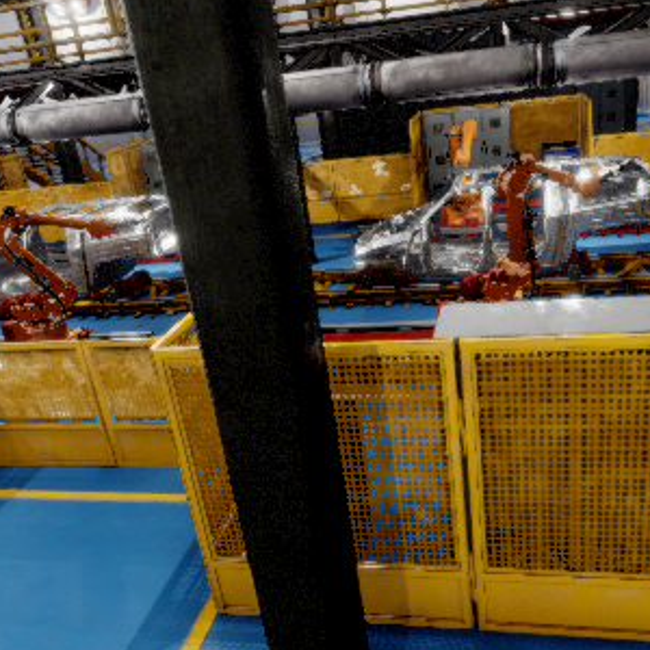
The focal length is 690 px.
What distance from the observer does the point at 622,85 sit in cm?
2006

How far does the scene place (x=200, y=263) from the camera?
2.83m

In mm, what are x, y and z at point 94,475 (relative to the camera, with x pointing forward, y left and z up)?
(7635, 2487, -1652)

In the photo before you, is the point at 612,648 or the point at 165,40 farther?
the point at 612,648

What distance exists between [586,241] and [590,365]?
33.0 ft

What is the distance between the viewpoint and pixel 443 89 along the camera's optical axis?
27.1ft

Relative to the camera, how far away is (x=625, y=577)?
440 centimetres

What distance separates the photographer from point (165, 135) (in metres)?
2.66

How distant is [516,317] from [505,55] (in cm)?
476

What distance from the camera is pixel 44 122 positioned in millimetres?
9657

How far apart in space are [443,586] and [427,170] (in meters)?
14.4

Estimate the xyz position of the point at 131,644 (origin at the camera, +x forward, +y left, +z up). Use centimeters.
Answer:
(523, 145, -242)

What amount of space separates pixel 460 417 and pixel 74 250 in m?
9.67

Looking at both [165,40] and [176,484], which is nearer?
[165,40]

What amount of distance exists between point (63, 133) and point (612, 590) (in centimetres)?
869

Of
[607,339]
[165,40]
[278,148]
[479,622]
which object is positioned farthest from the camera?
[479,622]

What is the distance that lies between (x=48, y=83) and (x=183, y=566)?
7250mm

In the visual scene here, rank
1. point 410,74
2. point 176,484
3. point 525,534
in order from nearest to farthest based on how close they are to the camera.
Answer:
point 525,534, point 176,484, point 410,74

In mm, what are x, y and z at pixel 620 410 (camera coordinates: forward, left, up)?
(3988, -1753, -510)

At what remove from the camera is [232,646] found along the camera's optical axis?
5057 millimetres

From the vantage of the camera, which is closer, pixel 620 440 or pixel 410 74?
pixel 620 440

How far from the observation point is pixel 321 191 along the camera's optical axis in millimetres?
17409

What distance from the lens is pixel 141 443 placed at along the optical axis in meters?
7.55
